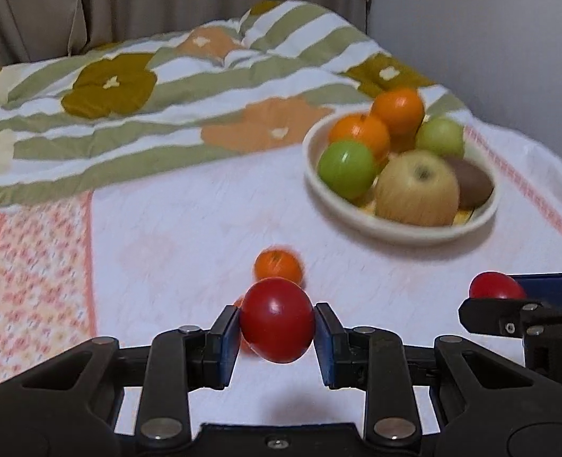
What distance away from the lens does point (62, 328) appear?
0.885 ft

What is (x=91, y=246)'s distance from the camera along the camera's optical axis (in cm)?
32.8

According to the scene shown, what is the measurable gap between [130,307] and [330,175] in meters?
0.20

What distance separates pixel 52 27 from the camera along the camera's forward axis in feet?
3.11

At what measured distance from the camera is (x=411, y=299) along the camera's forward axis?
297mm

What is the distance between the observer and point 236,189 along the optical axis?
38.2 cm

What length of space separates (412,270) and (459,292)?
0.04m

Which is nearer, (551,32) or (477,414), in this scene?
(477,414)

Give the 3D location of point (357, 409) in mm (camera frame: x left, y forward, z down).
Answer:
(-50, 237, 118)

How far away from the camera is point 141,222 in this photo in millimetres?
350

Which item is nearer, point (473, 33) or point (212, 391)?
point (212, 391)

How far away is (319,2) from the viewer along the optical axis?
4.445 feet

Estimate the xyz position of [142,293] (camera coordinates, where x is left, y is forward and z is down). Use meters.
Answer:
(0.109, 0.297, 0.052)

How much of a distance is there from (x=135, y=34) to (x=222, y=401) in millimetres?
1314

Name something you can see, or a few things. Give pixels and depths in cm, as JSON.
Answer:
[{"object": "red tomato", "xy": [277, 319], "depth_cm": 13.6}, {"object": "bowl", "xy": [396, 229], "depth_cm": 30.1}, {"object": "striped flowered quilt", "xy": [114, 111], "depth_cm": 84.1}]

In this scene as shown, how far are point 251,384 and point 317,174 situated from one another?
190mm

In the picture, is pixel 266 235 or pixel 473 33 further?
pixel 473 33

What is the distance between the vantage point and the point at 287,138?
2.441 ft
